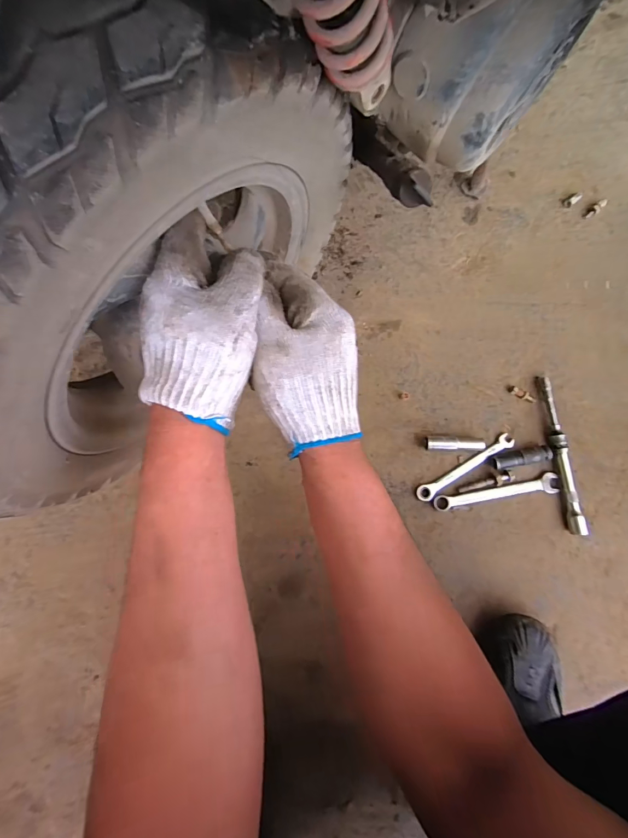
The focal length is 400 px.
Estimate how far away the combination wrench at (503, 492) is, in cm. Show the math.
Edges: (434, 501), (557, 482)
True span across the view ~ 17.2 cm
Span in pixels = sqrt((557 - 434)**2 + (501 - 482)**2) = 124 px
Distance = focal length * true span / span in pixels = 400 * 17.2 / 124 = 55.5 cm
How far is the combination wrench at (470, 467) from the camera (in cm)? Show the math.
Edges: (417, 499), (513, 438)
True span across the view ~ 15.7 cm
Span in pixels = sqrt((513 - 417)**2 + (499 - 438)**2) = 114 px
Distance = focal length * true span / span in pixels = 400 * 15.7 / 114 = 55.1 cm
